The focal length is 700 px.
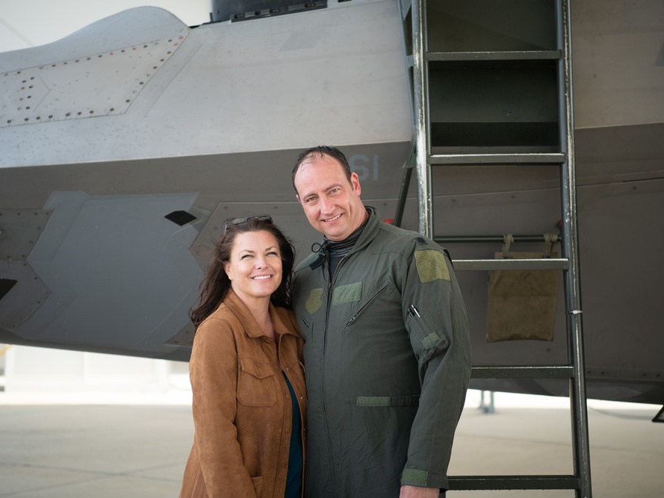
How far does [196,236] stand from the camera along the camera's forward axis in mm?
3413

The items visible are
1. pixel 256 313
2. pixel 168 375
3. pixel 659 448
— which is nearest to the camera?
pixel 256 313

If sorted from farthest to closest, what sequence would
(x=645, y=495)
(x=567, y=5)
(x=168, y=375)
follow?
(x=168, y=375) → (x=645, y=495) → (x=567, y=5)

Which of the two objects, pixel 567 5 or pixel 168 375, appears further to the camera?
pixel 168 375

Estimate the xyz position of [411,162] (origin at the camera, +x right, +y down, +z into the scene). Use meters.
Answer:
(0.36, -0.39, 3.14)

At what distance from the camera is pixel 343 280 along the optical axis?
6.59ft

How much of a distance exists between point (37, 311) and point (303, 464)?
221 centimetres

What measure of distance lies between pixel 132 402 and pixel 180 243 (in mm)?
8621

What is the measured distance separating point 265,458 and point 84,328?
2130 mm

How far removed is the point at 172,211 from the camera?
11.1ft

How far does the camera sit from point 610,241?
3.27 meters

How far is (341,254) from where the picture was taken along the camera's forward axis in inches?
82.7

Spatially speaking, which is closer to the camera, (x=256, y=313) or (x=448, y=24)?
(x=256, y=313)

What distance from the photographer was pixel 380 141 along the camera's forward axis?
10.6 feet

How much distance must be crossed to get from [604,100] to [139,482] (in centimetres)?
422

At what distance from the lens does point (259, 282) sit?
1994 mm

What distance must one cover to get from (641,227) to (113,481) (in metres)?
4.16

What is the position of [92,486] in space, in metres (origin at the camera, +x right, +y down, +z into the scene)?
(-1.75, 1.74, 5.10)

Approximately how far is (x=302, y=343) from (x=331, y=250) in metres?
0.30

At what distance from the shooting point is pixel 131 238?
3444mm

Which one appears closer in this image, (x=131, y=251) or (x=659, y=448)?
(x=131, y=251)

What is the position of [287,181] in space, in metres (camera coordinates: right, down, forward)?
(-0.21, -0.32, 3.33)

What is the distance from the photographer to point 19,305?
361 cm
